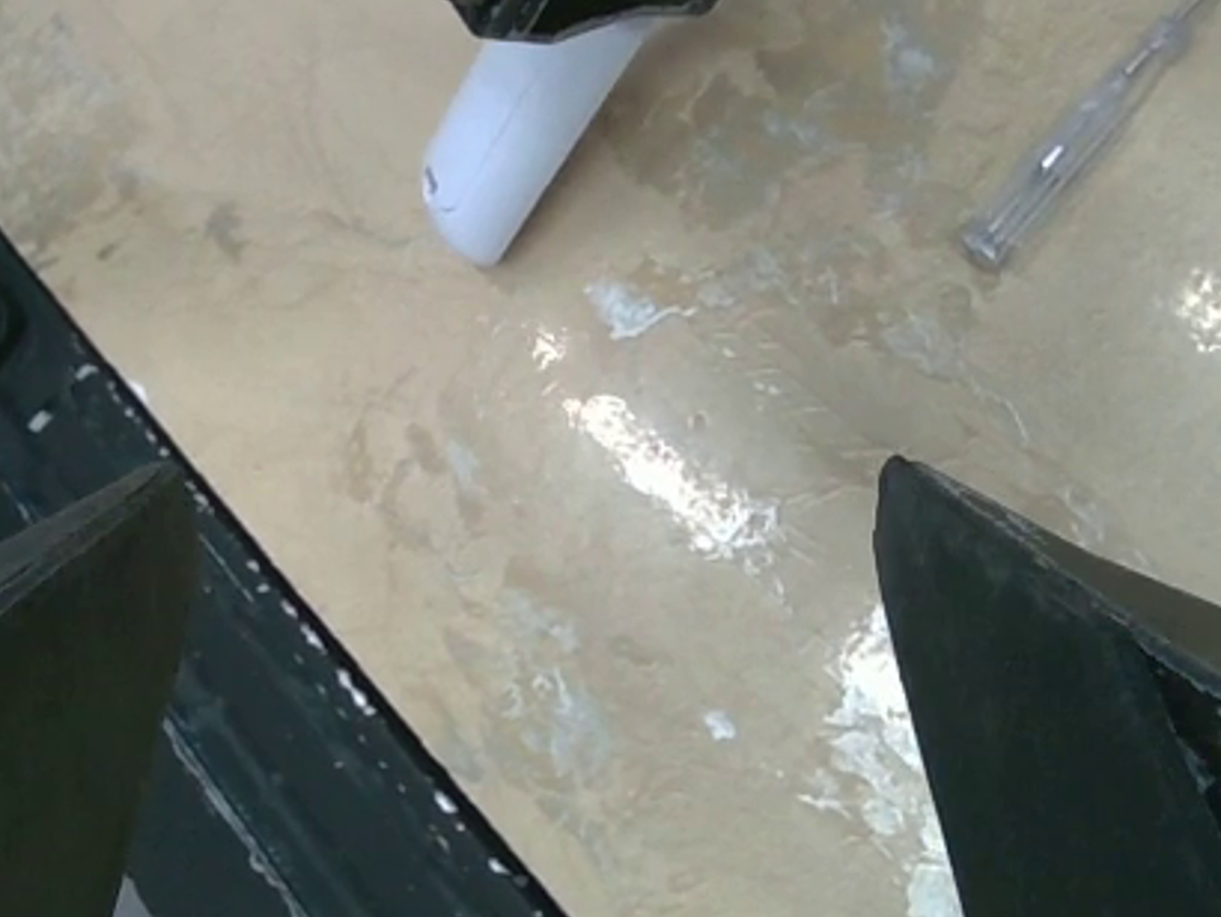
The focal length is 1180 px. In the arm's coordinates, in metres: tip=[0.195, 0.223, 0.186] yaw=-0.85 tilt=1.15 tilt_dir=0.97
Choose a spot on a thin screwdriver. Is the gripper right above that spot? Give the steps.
Thin screwdriver: pixel (1064, 156)
Spot straight below the gripper: (865, 538)
Offset right in the picture ≈ 0.056 m
Offset up in the picture ≈ 0.091 m
Picture right, in the arm's axes = (cos(yaw), sin(yaw)) = (cos(-0.85), sin(-0.85)) = (0.660, -0.751)
Picture up, in the arm's axes = (-sin(yaw), cos(yaw)) = (0.751, 0.660)
Move = offset right × picture right + offset up × picture up = 0.056 × (0.660, -0.751) + 0.091 × (0.751, 0.660) = (0.105, 0.018) m
Goal = tip + move = (0.195, 0.223) + (0.105, 0.018) = (0.300, 0.241) m
Distance to move = √(0.105² + 0.018²) = 0.107 m
Lined up (within 0.02 m)? 0.107 ≥ 0.02, so no
